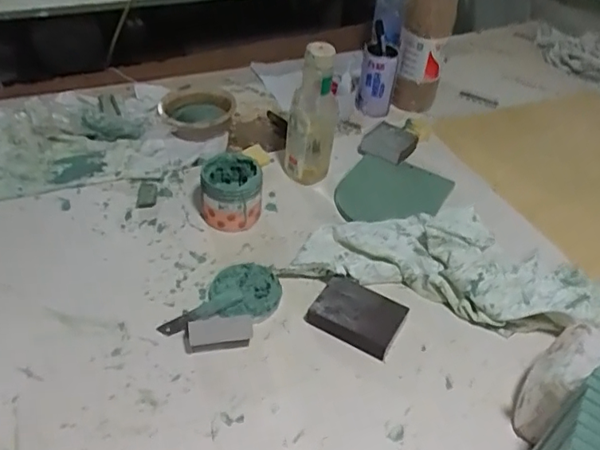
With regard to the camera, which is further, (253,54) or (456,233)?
(253,54)

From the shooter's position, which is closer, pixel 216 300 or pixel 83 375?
pixel 83 375

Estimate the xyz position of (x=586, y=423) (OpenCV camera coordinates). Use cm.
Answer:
(21.8, 15.1, 40.8)

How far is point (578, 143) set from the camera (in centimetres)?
91.6

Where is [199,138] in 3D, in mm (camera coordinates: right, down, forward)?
(-164, -142, 889)

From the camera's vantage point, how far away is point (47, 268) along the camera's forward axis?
65.4 cm

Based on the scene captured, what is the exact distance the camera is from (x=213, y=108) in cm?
95.7

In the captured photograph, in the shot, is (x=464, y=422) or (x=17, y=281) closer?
(x=464, y=422)

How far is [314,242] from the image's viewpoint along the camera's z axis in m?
0.727

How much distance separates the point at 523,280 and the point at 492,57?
2.428 feet

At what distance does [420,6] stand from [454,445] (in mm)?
711

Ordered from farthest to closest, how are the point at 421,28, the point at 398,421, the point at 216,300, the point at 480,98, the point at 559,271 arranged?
the point at 480,98, the point at 421,28, the point at 559,271, the point at 216,300, the point at 398,421

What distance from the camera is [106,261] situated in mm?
662

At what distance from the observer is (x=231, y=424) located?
53.3 centimetres

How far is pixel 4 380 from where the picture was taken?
1.783 feet

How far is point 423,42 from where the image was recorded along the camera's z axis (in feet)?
3.107

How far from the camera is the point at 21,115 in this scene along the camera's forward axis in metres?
0.805

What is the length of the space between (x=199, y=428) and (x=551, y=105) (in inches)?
31.98

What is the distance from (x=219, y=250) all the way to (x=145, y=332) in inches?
5.84

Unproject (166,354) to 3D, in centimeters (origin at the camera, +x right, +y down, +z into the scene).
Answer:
(-14.5, 14.0, 58.2)

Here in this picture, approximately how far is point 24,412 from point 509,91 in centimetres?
107.1

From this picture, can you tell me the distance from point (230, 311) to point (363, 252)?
0.191m

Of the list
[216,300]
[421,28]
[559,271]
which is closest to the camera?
[216,300]
